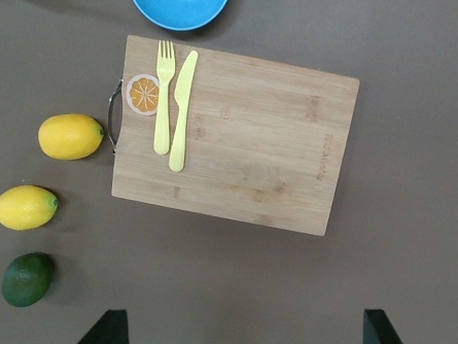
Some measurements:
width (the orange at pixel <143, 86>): 46 millimetres
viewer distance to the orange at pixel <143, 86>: 560 millimetres
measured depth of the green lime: 595 millimetres
